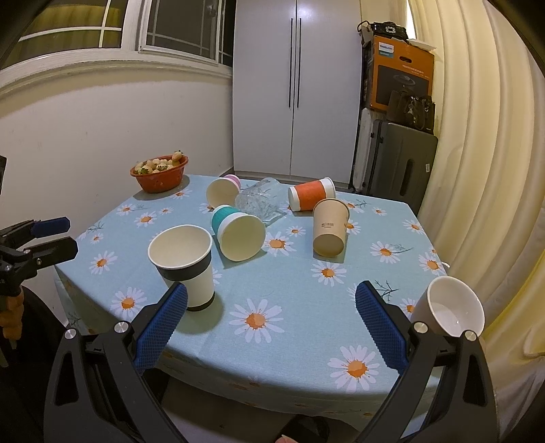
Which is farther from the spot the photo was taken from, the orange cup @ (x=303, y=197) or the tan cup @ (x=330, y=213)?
orange cup
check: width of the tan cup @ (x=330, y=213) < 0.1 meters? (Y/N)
Y
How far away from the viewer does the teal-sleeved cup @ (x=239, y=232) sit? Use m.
0.31
